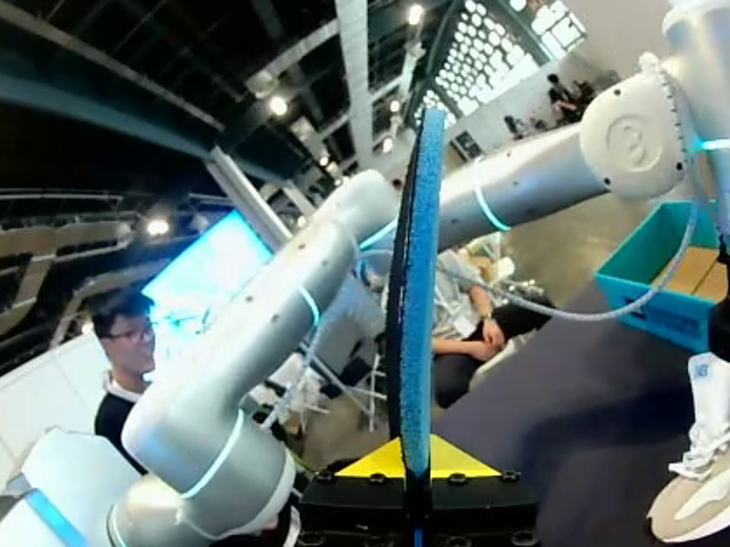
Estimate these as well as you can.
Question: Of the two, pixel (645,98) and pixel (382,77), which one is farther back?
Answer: pixel (382,77)

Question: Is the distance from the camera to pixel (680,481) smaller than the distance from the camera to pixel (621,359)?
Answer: yes

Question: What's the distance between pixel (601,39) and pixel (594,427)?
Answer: 6.355 m

